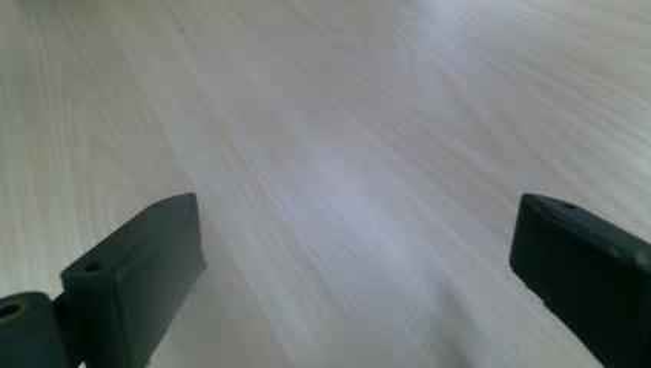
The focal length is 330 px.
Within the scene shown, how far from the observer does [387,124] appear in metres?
0.18

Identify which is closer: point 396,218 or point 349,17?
point 396,218

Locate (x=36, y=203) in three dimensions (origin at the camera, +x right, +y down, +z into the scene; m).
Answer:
(-0.151, 0.010, 0.173)

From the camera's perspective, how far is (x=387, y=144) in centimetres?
17.2

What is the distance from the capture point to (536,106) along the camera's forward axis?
0.574ft

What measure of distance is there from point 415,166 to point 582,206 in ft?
0.24

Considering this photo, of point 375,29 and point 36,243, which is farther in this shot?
point 375,29

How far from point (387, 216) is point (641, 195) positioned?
11.1cm

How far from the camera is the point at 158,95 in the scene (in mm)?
204

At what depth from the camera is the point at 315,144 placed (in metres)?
0.18

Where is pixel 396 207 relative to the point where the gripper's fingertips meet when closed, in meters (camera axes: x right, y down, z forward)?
(0.024, 0.005, 0.042)

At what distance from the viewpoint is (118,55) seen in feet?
0.74

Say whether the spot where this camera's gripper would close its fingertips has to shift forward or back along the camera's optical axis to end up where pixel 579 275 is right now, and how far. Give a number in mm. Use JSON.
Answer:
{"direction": "back", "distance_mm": 45}

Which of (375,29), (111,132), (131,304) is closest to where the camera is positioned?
(131,304)

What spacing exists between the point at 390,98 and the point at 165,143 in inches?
5.04

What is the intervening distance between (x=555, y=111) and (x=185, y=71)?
0.708 feet

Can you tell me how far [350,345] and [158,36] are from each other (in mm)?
234

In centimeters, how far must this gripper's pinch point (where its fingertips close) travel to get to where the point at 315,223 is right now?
4.5

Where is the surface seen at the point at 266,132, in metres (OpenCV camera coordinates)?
(-0.032, -0.028, 0.183)

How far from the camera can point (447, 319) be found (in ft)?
0.42

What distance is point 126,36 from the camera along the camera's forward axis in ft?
0.78

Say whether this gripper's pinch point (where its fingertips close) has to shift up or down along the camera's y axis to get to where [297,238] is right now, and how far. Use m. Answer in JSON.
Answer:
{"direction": "down", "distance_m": 0.018}

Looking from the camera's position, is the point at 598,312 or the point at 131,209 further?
the point at 131,209

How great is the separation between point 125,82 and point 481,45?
0.22 metres

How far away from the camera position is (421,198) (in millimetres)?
155

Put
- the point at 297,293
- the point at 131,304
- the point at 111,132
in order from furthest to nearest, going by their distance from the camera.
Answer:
the point at 111,132 → the point at 297,293 → the point at 131,304

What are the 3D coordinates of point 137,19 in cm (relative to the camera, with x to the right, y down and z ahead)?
(-13.9, -12.2, 24.5)
